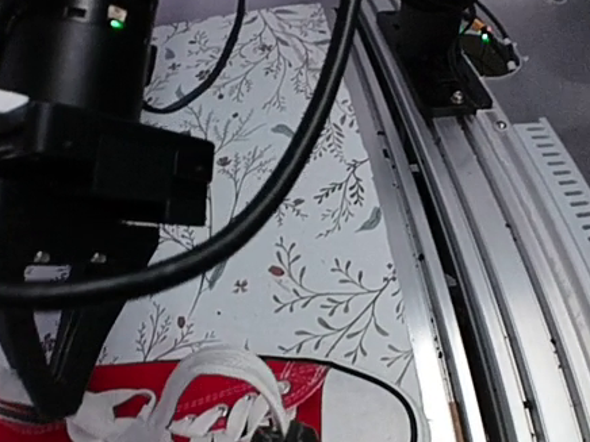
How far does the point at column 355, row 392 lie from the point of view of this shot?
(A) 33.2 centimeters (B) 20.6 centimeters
B
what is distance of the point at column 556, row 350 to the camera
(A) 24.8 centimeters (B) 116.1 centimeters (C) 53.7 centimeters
A
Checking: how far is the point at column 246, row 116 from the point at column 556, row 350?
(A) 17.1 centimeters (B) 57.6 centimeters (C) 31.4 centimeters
C
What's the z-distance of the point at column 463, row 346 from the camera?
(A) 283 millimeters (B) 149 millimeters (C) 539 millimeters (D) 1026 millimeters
A
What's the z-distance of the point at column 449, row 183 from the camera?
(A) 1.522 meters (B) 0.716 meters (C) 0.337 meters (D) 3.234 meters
C
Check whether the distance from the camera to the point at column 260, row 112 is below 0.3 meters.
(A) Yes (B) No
B
